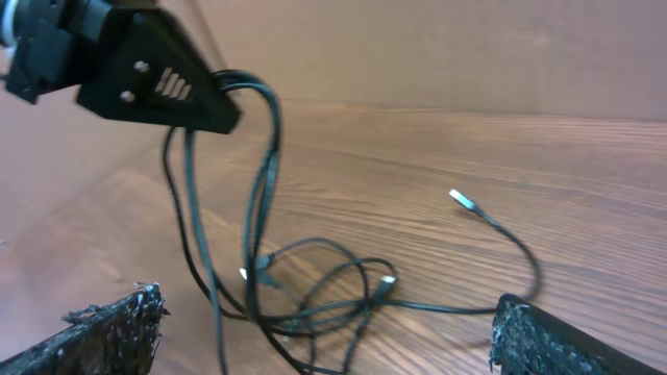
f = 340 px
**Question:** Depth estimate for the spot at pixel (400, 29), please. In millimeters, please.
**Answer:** Estimated at 560 millimeters.

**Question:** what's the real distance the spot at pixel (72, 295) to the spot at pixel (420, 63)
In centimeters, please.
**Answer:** It comes to 67.9 centimeters.

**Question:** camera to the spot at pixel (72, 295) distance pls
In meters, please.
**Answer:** 0.527 meters, roughly.

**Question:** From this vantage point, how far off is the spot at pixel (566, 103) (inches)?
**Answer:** The depth is 18.3 inches.

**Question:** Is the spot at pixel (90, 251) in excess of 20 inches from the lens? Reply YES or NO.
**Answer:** YES

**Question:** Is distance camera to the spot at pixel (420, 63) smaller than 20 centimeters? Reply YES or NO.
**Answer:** NO

